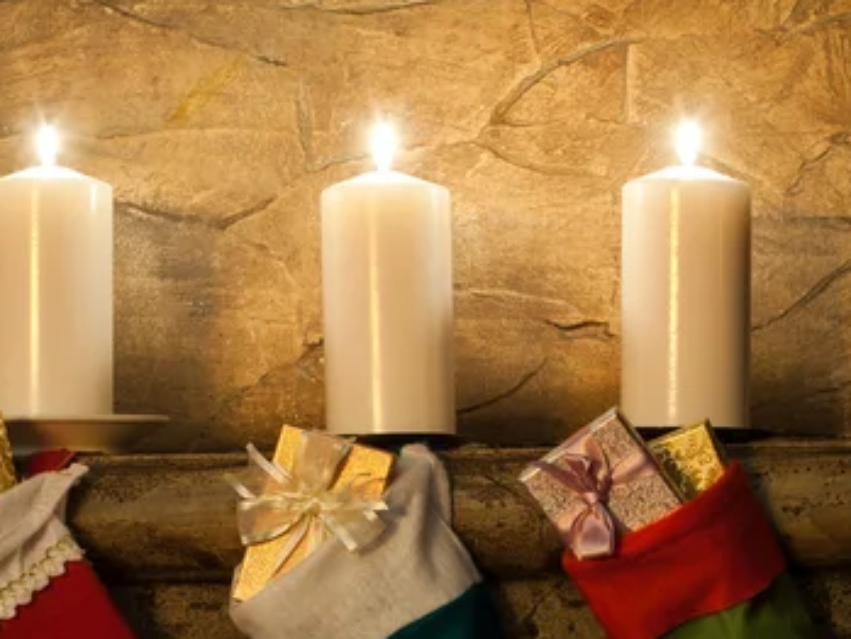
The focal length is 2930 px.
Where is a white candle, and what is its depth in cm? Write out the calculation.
Location: (388, 303)
Edge pixels: (384, 123), (391, 435)
Size in pixels = sqrt((391 - 384)**2 + (435 - 123)**2) = 312 px
Physical size ~ 16.9 cm
Distance from the camera = focal length * physical size / size in pixels = 2930 * 16.9 / 312 = 158.7 cm
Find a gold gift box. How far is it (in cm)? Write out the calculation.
Location: (281, 547)
Edge pixels: (235, 598), (364, 447)
Size in pixels = sqrt((364 - 235)**2 + (598 - 447)**2) = 199 px
Physical size ~ 10.5 cm
Distance from the camera = focal length * physical size / size in pixels = 2930 * 10.5 / 199 = 154.6 cm
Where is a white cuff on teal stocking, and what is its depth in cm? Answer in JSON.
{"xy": [362, 584], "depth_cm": 154.1}
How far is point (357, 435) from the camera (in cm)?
158.6
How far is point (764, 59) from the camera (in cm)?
175.5
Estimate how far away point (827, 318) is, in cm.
173.8
